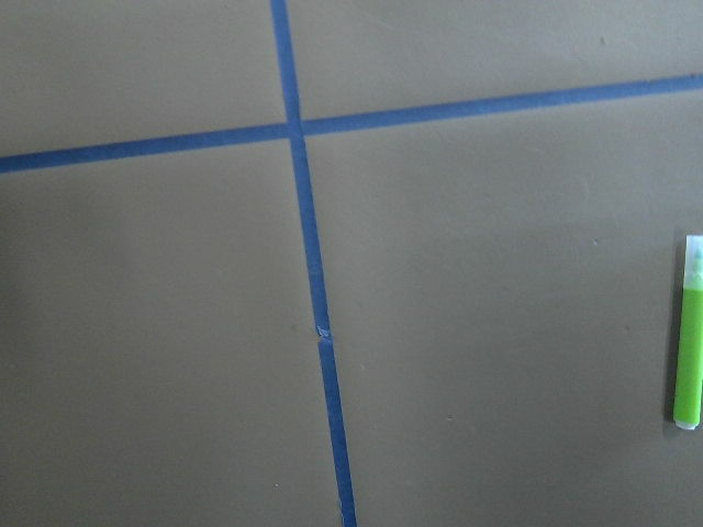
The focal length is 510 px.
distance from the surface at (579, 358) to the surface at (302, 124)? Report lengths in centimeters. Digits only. 25.2
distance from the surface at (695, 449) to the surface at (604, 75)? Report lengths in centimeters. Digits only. 27.8
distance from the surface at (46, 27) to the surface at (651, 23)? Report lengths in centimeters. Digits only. 40.0
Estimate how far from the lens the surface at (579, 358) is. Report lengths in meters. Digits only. 0.362
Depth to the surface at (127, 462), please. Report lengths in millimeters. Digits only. 347
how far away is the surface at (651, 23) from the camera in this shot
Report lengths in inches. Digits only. 13.7
